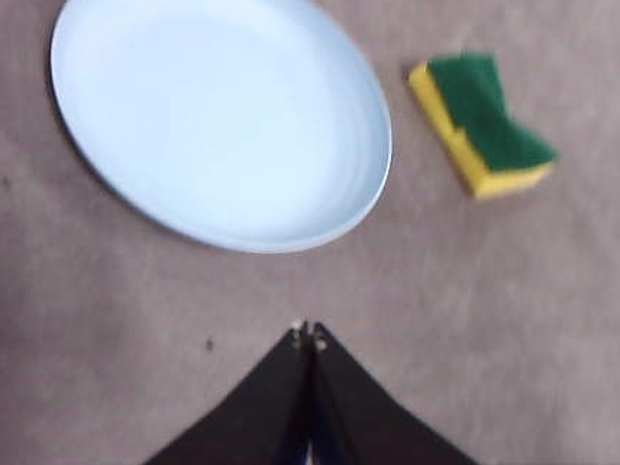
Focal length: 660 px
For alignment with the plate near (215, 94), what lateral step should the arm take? 5.5 centimetres left
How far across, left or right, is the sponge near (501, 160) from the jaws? 12.8 centimetres right
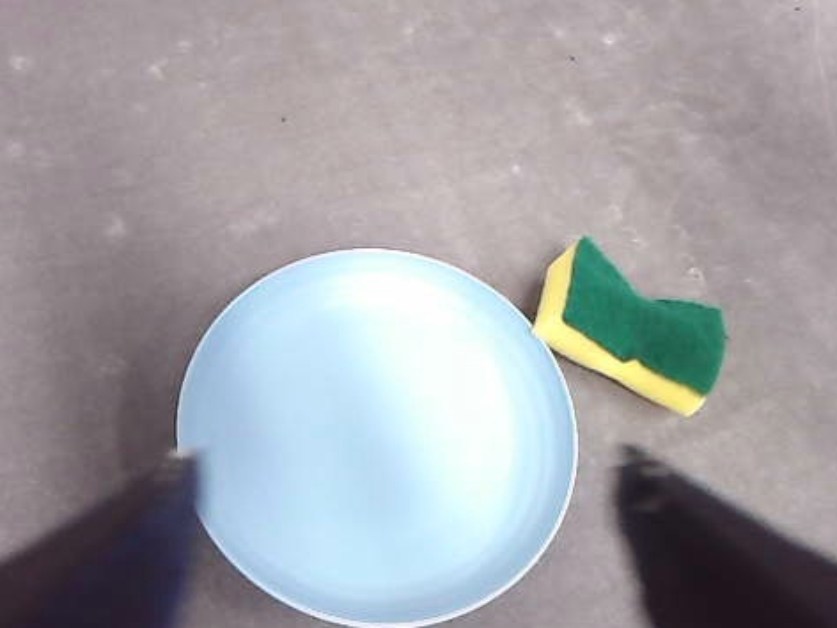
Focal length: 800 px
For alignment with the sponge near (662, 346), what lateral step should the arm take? 13.6 centimetres right
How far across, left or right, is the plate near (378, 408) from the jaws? 1.6 centimetres left
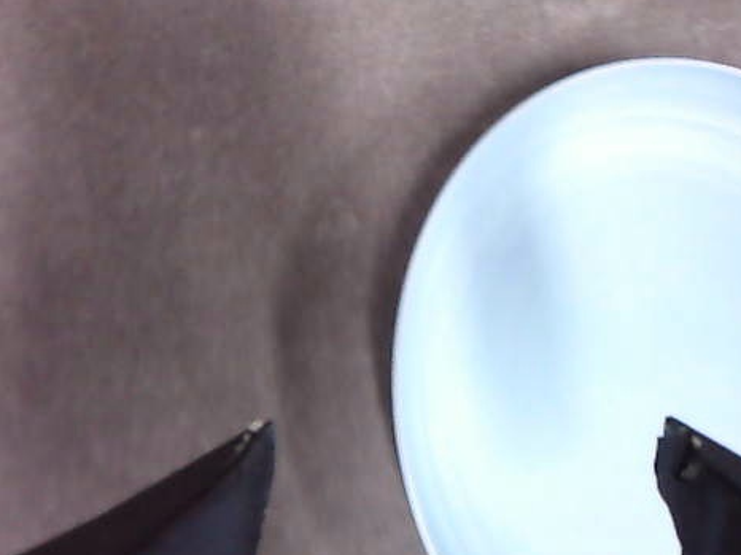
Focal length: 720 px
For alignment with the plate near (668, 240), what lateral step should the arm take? 6.8 centimetres right
